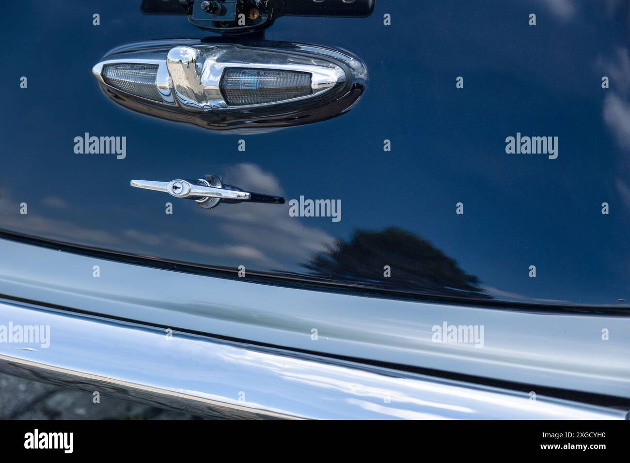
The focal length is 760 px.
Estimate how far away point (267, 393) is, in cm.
58.9
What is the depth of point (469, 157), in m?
0.59
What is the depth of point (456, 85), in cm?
59.2
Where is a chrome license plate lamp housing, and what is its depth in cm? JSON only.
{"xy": [210, 67], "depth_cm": 60.5}
